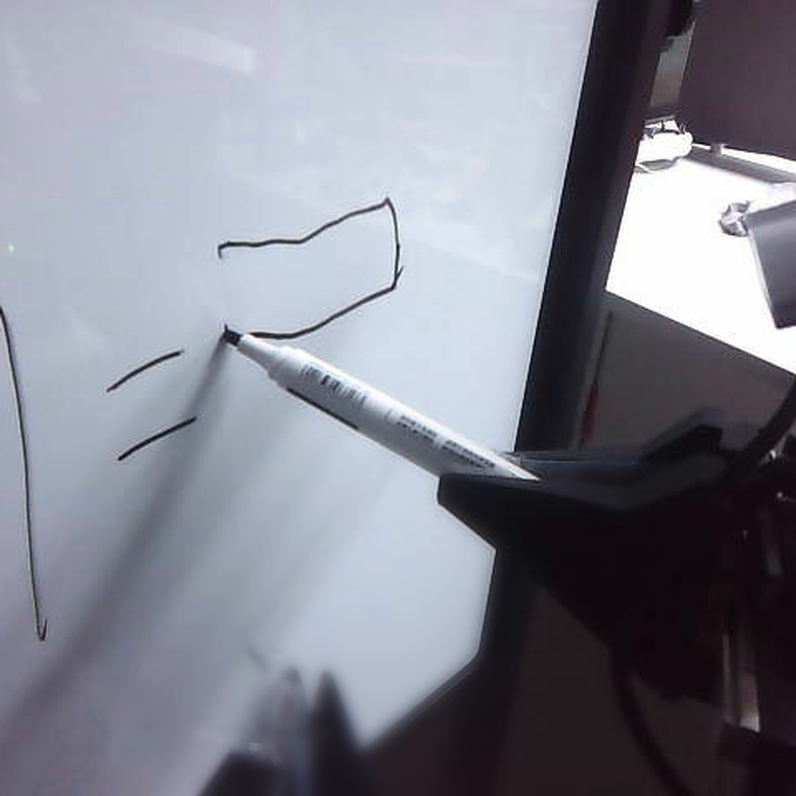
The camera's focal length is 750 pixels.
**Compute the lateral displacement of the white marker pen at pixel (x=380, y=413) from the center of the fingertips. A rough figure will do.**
Right by 9 mm

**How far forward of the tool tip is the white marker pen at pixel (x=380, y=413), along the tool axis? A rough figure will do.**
Approx. 145 mm

